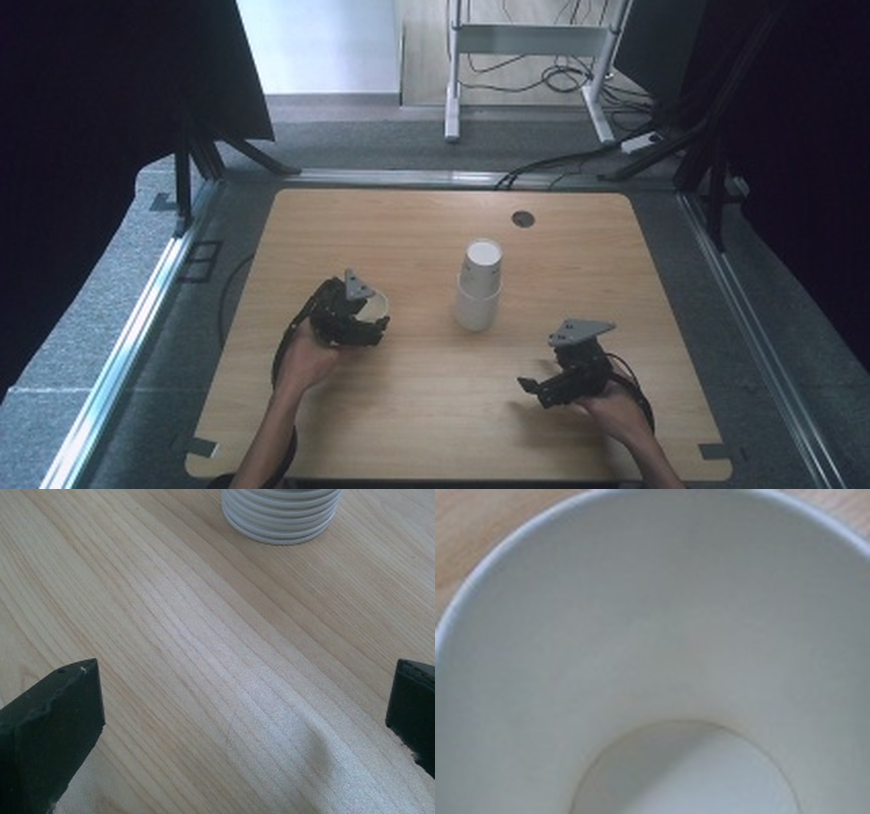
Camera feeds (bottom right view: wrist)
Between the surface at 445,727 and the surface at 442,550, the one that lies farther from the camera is the surface at 442,550.
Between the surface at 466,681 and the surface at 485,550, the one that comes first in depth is the surface at 466,681.
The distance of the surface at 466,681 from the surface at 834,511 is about 5.1 inches.
